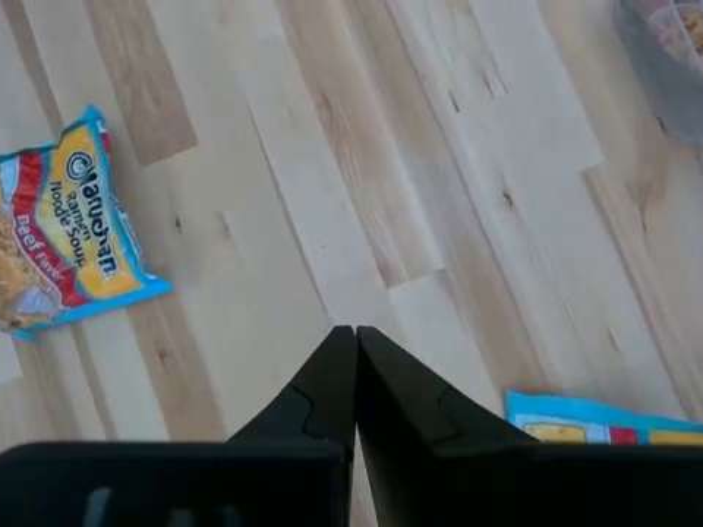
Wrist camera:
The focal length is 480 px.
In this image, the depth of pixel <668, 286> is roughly 34 centimeters.
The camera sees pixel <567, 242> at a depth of 34 centimeters.
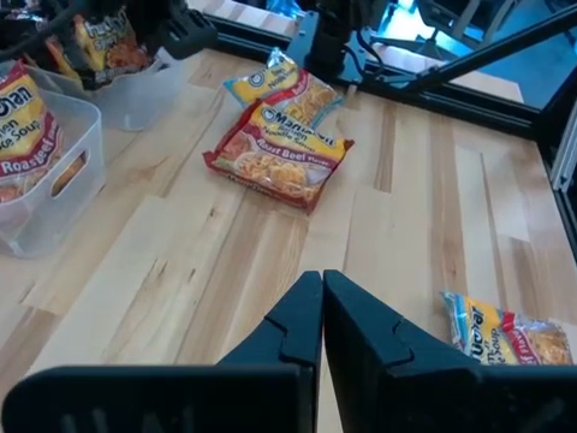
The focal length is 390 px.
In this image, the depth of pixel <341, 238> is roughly 42 centimeters.
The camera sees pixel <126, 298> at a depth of 34 centimeters.
